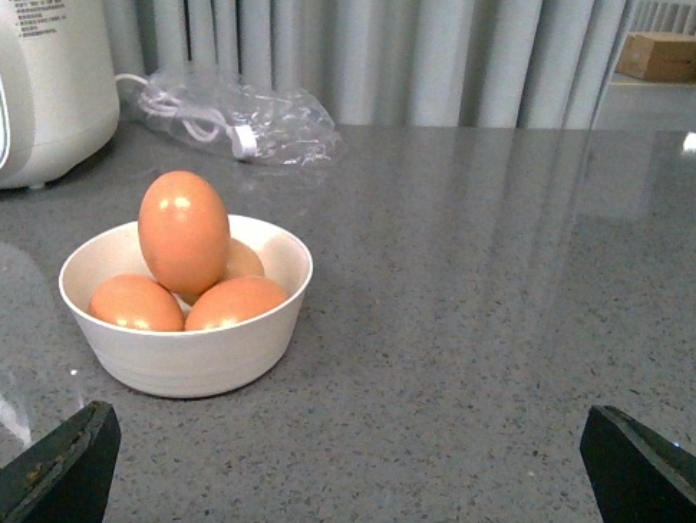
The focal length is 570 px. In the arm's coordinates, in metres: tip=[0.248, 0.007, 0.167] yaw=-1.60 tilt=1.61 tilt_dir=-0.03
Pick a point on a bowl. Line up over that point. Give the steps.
Bowl: at (208, 362)
Going straight down, the gripper lands: below the picture
Offset right in the picture: about -0.045 m
Offset up in the picture: about 0.119 m
Picture right, in the arm's axes = (cos(yaw), sin(yaw)) = (cos(-1.60), sin(-1.60)) = (-0.029, -1.000)
Picture up, in the arm's axes = (-sin(yaw), cos(yaw)) = (1.000, -0.029)
Move = offset right * picture right + offset up * picture up = -0.045 * (-0.029, -1.000) + 0.119 * (1.000, -0.029) = (0.120, 0.042) m
Target = tip + move = (0.248, 0.007) + (0.120, 0.042) = (0.368, 0.049) m
Distance to move = sqrt(0.120^2 + 0.042^2) = 0.127 m
Lined up before the move (within 0.02 m)? 0.127 >= 0.02, so no
